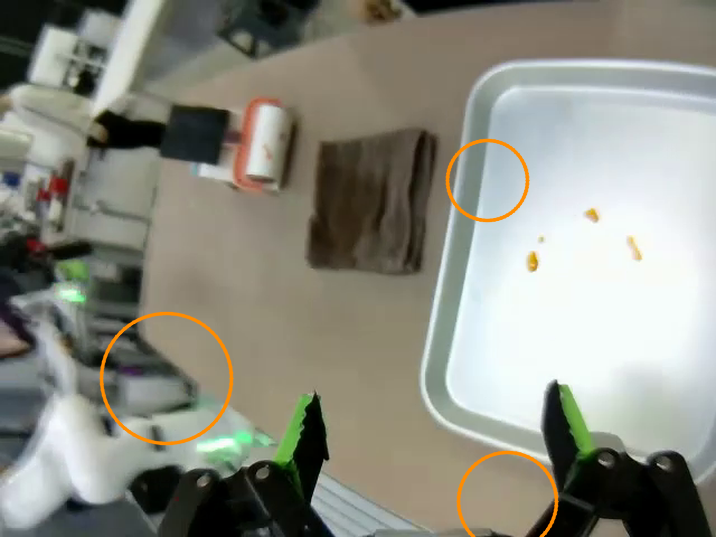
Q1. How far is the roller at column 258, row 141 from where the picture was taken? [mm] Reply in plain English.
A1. Depth: 519mm.

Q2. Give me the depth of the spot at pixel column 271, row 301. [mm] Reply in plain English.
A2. It's roughly 564mm from the lens.

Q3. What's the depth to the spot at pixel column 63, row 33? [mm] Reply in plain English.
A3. 3200mm or so.

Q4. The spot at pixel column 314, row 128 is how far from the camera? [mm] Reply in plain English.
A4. Somewhere near 533mm.

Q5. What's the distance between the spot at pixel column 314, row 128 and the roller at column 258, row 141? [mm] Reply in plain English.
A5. Just about 79mm.

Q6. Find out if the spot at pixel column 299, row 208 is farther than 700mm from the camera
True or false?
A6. false

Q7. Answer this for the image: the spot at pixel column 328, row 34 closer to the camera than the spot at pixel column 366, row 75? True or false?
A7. false

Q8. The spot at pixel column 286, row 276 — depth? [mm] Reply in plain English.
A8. Estimated at 544mm.

